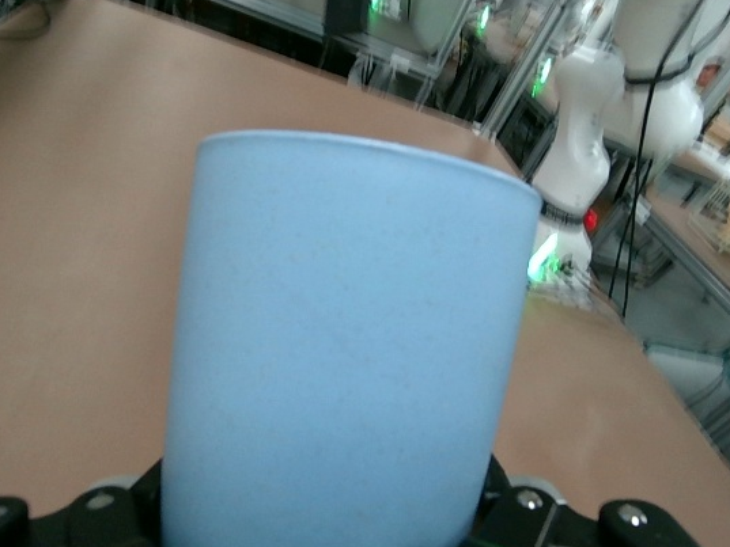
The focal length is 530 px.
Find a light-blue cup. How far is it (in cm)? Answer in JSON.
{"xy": [354, 280], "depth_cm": 12.6}
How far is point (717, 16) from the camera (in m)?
0.742
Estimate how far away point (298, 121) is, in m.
1.154
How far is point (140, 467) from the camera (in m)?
0.443
